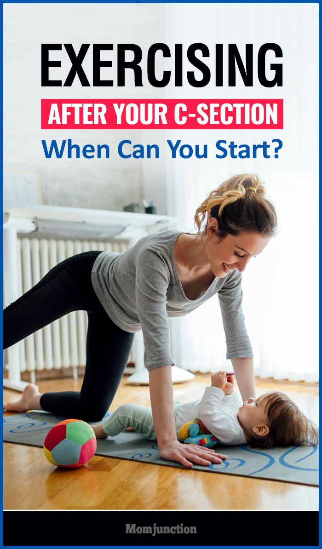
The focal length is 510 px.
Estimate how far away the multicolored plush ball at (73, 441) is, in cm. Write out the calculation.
Edge pixels: (43, 443), (96, 443)
Real size ≈ 12.8 cm
Size in the image = 96 − 43 = 53 px
Distance from the camera = focal length × real size ÷ size in the image = 510 × 12.8 ÷ 53 = 123.2 cm
